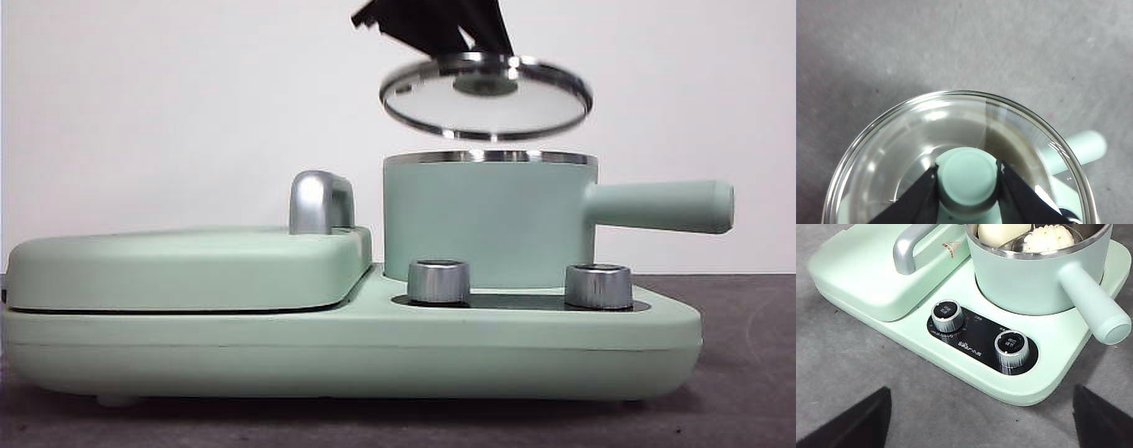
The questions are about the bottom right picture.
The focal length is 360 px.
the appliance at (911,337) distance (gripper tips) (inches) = 11.1
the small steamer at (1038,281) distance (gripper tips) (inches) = 9.6
